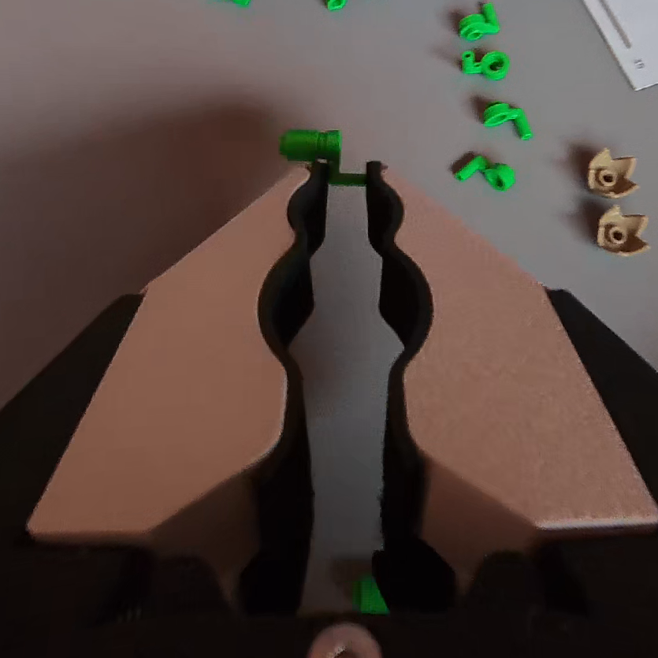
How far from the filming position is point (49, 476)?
2.92 inches

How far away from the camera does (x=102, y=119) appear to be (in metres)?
0.17

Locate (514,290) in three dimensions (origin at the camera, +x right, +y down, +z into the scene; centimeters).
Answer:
(2.9, -0.7, 9.5)

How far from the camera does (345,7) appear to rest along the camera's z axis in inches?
7.08

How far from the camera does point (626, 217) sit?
0.17 metres

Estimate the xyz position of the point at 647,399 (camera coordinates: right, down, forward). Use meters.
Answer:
(0.040, 0.007, 0.079)

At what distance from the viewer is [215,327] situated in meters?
0.09

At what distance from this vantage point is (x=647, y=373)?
82mm

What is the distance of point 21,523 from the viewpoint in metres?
0.07

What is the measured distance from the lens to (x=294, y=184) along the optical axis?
0.12m

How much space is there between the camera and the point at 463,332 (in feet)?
0.29
